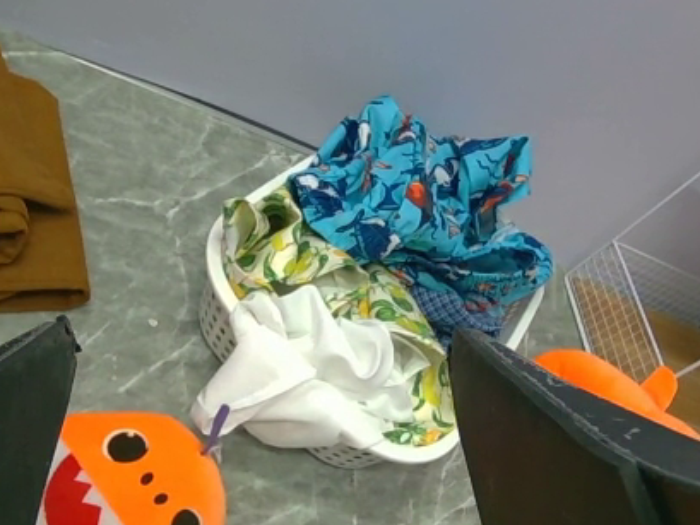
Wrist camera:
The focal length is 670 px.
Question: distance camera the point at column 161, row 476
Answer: 34.5 cm.

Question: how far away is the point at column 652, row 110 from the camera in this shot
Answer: 72.3 cm.

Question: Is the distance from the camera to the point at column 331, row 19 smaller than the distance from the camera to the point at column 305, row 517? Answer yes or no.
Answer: No.

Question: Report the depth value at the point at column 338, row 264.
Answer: 48.2 cm.

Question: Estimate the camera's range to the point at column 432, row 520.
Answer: 54.6 cm.

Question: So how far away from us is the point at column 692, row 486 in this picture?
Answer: 6.5 cm.

